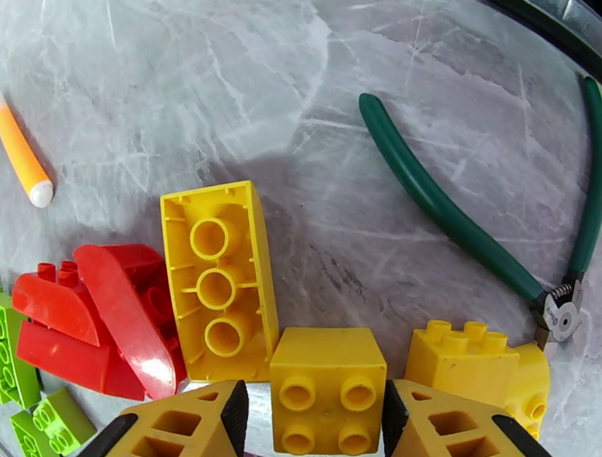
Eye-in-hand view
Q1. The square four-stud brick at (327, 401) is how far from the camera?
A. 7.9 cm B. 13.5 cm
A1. A. 7.9 cm

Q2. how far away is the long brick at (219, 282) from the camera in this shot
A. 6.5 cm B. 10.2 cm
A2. B. 10.2 cm

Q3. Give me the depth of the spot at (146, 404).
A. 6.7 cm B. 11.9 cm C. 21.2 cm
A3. A. 6.7 cm

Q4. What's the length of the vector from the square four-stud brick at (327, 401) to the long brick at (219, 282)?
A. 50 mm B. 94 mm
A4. A. 50 mm

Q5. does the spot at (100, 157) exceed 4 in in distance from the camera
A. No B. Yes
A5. B. Yes

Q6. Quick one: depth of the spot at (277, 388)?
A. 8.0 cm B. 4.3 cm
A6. A. 8.0 cm

